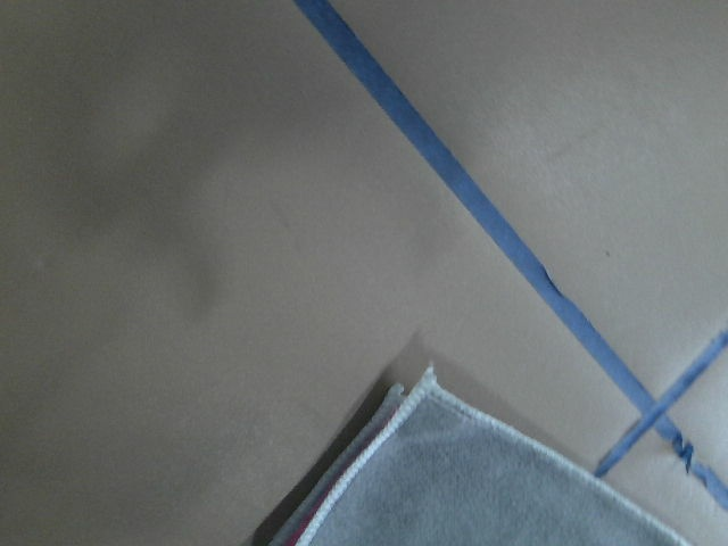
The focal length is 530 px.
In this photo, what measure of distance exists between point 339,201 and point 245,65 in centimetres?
6.3

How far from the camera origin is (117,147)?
194 millimetres

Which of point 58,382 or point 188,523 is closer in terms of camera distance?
point 58,382

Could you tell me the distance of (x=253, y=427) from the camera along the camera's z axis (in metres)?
0.23

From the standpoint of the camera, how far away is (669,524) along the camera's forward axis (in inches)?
11.82

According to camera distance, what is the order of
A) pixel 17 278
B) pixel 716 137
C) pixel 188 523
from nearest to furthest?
pixel 17 278, pixel 188 523, pixel 716 137

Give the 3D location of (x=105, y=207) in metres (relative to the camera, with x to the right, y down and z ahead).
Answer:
(-0.097, -0.025, 0.198)

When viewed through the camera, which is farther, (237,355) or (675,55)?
(675,55)

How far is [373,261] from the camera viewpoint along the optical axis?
0.23m

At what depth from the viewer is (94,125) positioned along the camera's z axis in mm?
191

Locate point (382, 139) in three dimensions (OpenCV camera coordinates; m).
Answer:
(0.008, -0.056, 0.217)

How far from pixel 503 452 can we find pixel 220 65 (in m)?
0.22

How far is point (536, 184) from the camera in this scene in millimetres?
238

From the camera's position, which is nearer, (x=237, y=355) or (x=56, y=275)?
(x=56, y=275)

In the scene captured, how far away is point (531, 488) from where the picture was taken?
10.54 inches

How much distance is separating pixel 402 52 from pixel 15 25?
0.14 meters

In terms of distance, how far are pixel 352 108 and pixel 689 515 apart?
0.30 m

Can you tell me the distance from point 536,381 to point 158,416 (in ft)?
0.57

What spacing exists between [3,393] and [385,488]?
16.4cm

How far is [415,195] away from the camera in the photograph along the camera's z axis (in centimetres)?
22.6

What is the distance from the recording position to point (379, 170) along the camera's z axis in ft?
0.72

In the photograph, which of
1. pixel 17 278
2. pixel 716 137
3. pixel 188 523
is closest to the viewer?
pixel 17 278

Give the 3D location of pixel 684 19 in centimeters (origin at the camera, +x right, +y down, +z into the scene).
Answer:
(14.6, -11.7, 23.9)
